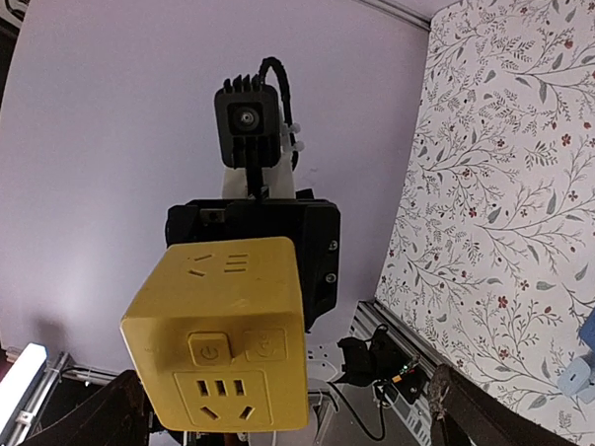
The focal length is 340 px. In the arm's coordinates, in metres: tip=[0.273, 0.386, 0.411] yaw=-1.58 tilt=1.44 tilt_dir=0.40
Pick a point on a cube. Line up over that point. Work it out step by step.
Cube: at (223, 334)
Going straight down, the gripper lands: right of the image
Gap right in the image ≈ 0.005 m (measured in the arm's xy plane; from this camera angle, the point appears left of the landing spot)
Gap up in the image ≈ 0.016 m
Image right, in the arm's axes = (cos(yaw), sin(yaw)) = (cos(-1.58), sin(-1.58)) = (-0.009, -1.000)
Image up, in the arm's axes = (-sin(yaw), cos(yaw)) = (1.000, -0.009)
Move = gap right × image right + gap up × image up = 0.005 × (-0.009, -1.000) + 0.016 × (1.000, -0.009) = (0.016, -0.005) m
Goal = tip + move = (0.273, 0.386) + (0.016, -0.005) = (0.289, 0.381) m
Length of the move = √(0.016² + (-0.005)²) = 0.017 m
Lined up before moving (within 0.02 m)? 0.017 < 0.02, so yes
